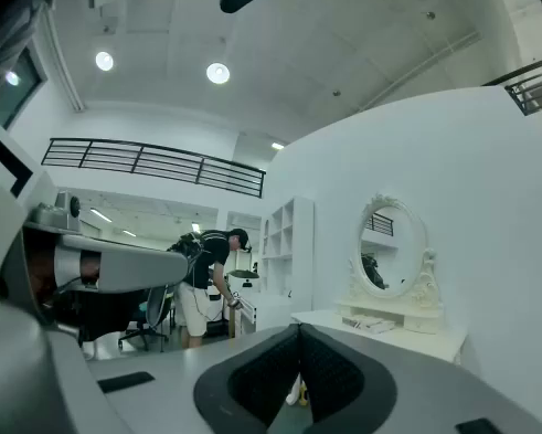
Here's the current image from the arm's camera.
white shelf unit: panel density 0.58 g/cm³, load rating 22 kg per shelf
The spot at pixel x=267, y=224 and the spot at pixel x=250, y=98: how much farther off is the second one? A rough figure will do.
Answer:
approximately 1.9m
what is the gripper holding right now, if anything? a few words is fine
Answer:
nothing that i can see
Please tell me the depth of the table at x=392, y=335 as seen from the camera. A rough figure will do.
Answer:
approximately 0.5m
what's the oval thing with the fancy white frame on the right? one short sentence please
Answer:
it's a mirror with an ornate white frame.
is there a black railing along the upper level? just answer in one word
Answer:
yes
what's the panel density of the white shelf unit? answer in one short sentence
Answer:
the shelf unit's panel density is 0.58 g/cm³.
